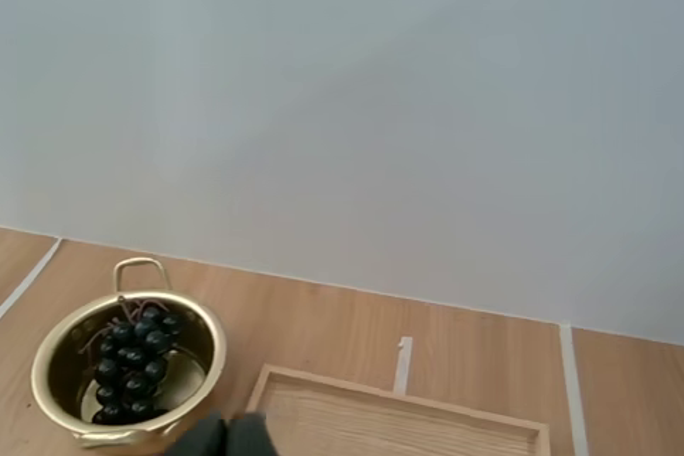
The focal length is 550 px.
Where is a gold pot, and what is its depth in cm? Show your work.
Location: (64, 385)
Edges: (68, 431), (198, 301)
Apparent size = sqrt((198 - 68)^2 + (431 - 301)^2) = 184 px
True size ≈ 16.2 cm
Depth = focal length * true size / apparent size = 550 * 16.2 / 184 = 48.4 cm
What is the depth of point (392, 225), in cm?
56.4
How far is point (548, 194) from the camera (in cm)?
49.5
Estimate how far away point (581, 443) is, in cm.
48.8
